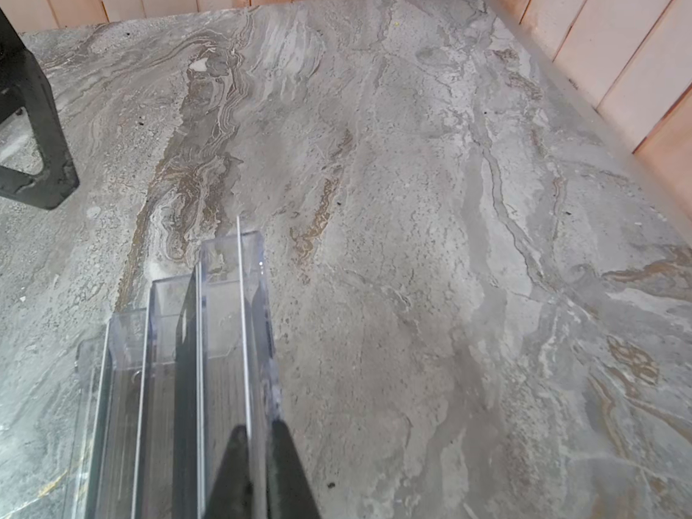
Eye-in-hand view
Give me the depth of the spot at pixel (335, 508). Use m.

0.20 metres

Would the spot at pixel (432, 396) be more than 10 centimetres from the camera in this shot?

yes

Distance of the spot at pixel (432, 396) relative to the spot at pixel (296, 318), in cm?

8 centimetres

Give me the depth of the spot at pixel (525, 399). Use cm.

24 centimetres

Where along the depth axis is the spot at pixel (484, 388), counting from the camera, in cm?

24 centimetres

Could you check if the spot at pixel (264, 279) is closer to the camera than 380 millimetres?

yes

